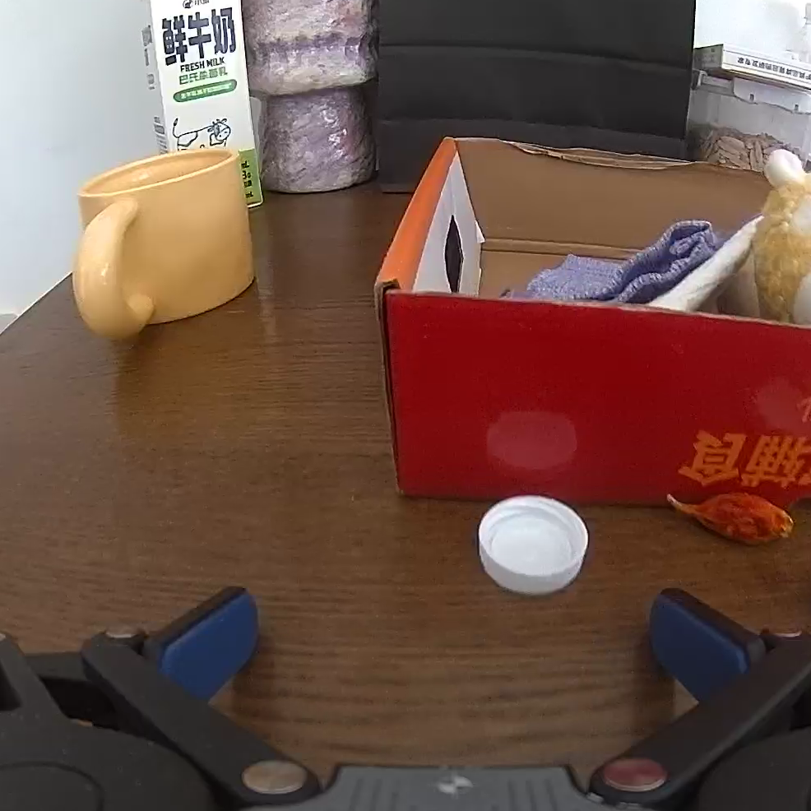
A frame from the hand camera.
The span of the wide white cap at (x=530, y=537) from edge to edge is 0.03 metres.
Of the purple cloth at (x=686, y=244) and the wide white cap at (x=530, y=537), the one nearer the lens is the wide white cap.
